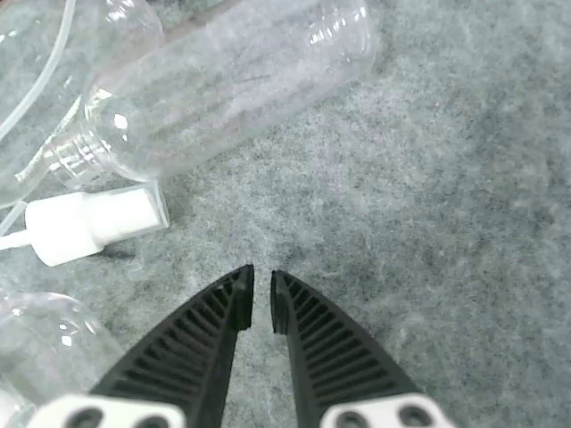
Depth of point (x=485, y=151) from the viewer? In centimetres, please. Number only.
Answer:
15.6
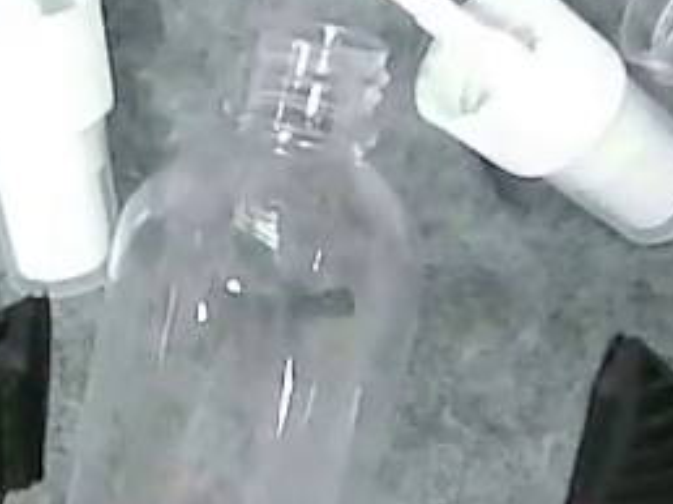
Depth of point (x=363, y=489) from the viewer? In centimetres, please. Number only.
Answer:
19.4
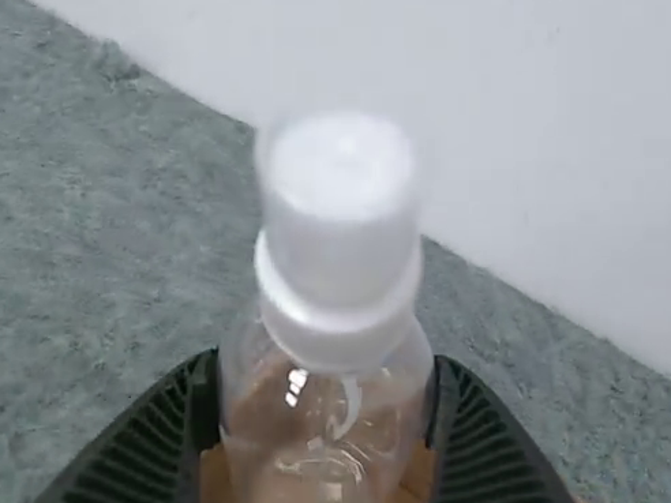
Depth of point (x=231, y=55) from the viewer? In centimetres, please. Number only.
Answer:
37.2
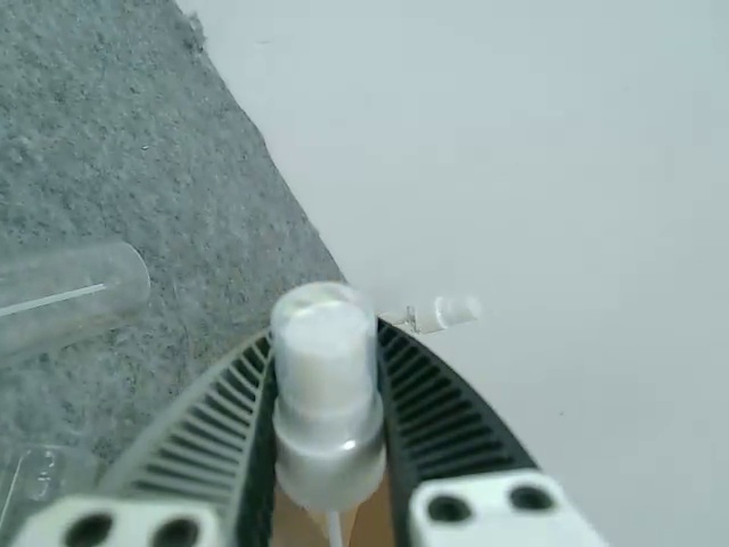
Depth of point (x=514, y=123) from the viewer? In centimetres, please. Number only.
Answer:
45.1
